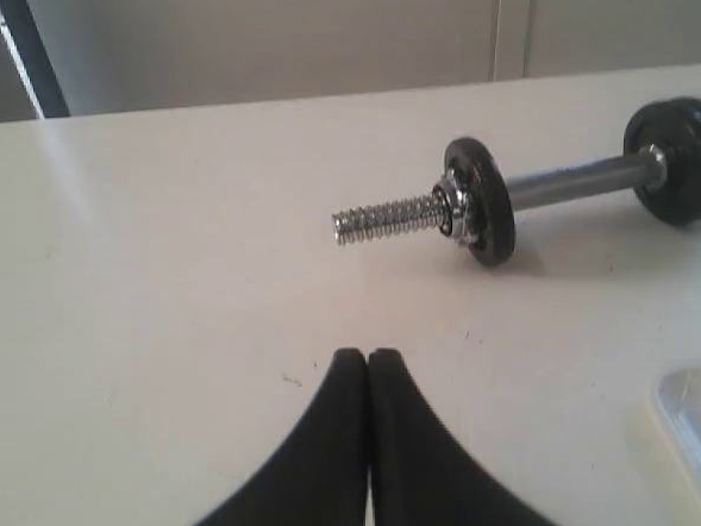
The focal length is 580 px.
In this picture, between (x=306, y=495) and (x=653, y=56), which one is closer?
(x=306, y=495)

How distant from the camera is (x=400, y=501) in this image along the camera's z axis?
0.069 m

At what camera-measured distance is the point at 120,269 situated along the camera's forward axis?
0.447 m

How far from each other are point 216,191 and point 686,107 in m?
0.381

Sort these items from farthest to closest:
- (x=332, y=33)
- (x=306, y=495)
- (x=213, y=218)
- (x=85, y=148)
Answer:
(x=332, y=33), (x=85, y=148), (x=213, y=218), (x=306, y=495)

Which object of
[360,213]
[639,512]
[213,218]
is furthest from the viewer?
[213,218]

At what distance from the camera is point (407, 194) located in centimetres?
50.5

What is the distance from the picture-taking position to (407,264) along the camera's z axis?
1.402 feet

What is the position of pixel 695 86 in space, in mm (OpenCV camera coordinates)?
(400, -205, 671)

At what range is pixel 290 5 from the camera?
0.984 metres

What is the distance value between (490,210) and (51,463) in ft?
0.936

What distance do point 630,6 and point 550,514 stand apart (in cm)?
104.7

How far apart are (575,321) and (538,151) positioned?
23.7 cm

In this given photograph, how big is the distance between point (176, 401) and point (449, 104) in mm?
473

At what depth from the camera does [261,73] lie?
105.2cm

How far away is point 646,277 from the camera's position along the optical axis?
1.291ft

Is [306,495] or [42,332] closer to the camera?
[306,495]

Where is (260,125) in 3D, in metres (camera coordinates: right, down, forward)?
(-0.102, -0.155, 0.655)

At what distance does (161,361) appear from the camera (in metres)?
0.368

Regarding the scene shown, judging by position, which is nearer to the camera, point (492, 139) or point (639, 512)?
point (639, 512)

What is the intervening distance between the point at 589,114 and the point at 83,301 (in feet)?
1.705

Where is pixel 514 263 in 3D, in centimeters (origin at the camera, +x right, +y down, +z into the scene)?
(11.7, 0.0, 41.8)

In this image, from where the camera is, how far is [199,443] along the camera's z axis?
0.318 meters
